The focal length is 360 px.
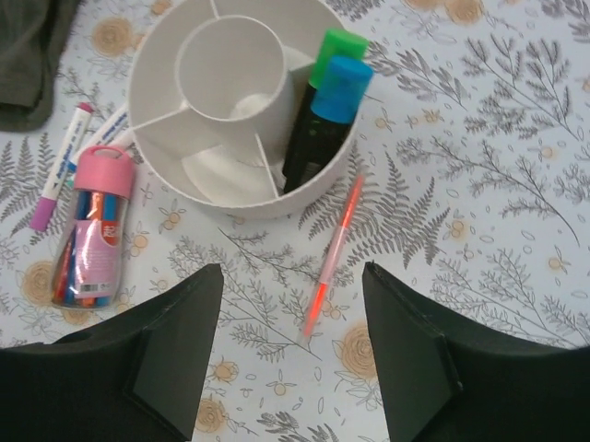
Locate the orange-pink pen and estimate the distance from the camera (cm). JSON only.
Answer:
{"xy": [335, 252], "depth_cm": 29.2}

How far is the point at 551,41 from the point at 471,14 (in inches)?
2.72

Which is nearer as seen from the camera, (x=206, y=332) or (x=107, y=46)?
(x=206, y=332)

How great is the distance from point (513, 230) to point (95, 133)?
37.2 centimetres

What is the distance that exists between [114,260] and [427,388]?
27.5 cm

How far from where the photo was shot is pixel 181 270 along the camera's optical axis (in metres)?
0.310

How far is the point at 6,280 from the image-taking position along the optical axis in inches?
12.78

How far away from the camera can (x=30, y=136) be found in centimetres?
33.7

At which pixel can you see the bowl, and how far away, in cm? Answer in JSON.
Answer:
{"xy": [230, 198], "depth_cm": 28.9}

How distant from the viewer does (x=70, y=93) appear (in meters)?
0.337

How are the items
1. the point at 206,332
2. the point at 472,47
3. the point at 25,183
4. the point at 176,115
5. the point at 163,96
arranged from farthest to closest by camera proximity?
the point at 25,183, the point at 472,47, the point at 163,96, the point at 176,115, the point at 206,332

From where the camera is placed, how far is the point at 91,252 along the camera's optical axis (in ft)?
0.908

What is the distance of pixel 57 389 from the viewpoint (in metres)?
0.052

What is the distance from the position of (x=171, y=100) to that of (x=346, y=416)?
27.6 centimetres

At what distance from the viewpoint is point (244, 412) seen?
29.2 centimetres

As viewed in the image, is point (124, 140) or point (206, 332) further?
point (124, 140)

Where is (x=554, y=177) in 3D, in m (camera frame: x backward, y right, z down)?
(-0.287, 0.208, -0.038)

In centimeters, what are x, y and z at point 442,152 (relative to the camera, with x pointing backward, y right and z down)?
(-29.8, 12.2, -6.0)

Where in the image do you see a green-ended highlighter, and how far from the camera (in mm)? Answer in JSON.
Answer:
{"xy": [325, 64], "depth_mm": 207}

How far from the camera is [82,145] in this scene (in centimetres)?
33.2
